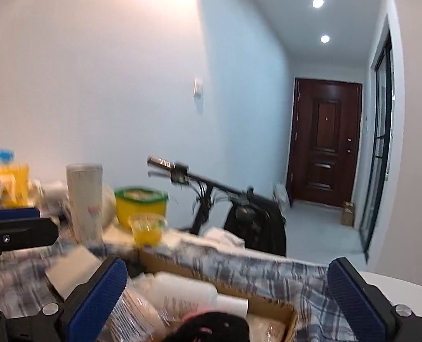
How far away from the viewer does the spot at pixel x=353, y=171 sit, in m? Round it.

3.45 m.

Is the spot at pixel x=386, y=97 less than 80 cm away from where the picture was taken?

Nope.

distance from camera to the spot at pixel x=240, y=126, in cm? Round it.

206 cm.

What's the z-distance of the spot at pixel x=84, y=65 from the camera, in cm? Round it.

76 cm.

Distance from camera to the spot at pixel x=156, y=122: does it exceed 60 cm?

Yep.

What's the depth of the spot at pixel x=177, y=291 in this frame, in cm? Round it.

19 cm.

